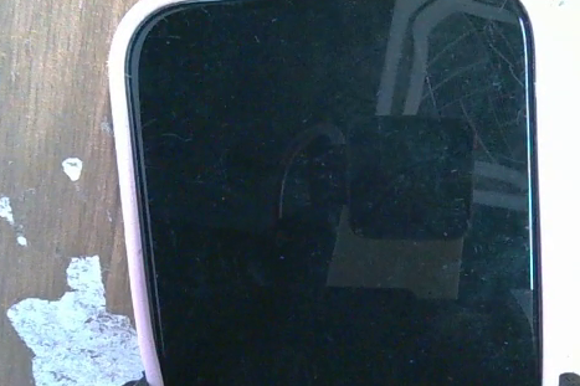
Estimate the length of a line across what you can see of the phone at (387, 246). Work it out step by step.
True size ≈ 7.6 cm
Edge pixels: (128, 259), (538, 239)
Apparent size = √((538 - 128)² + (259 - 239)²) = 410 px
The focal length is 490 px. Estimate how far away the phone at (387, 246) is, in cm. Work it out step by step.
Depth = focal length × true size / apparent size = 490 × 7.6 / 410 = 9.1 cm
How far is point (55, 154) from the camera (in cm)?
9.9
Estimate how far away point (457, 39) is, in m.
0.083
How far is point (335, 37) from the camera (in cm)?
8.5
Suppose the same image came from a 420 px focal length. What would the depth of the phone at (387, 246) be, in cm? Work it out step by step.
Depth = focal length × true size / apparent size = 420 × 7.6 / 410 = 7.8 cm
